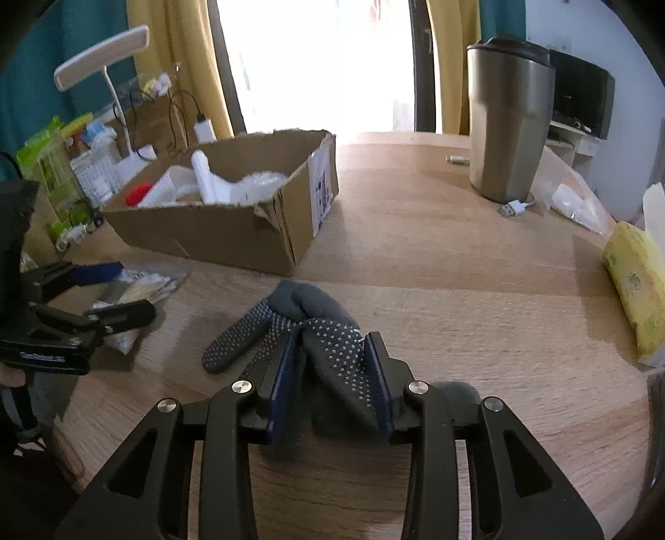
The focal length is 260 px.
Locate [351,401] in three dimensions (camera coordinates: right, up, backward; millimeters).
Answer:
(10, -53, -95)

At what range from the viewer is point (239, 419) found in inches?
2.50

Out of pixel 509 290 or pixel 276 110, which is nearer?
pixel 509 290

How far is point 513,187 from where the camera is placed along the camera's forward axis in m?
0.19

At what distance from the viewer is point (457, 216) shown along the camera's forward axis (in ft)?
0.68

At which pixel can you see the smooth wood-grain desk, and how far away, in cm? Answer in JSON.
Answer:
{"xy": [478, 291], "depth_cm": 15.0}

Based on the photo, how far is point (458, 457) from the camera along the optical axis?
0.284 feet

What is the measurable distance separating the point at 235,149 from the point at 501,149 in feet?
0.89

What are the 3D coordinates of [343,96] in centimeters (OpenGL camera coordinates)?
(10.4, 117.9, -143.4)

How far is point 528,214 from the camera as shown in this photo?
0.20m

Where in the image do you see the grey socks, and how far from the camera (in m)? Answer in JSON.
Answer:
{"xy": [316, 332], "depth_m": 0.118}

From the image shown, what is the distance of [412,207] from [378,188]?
4.8 cm

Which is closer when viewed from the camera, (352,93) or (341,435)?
(341,435)

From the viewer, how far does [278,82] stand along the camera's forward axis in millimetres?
1384

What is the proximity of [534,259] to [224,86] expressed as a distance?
0.82 m

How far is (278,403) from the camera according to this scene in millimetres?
75

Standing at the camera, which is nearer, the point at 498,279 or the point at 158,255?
the point at 498,279

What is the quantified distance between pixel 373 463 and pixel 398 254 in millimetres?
139

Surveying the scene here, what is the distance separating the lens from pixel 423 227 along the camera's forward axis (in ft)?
0.66
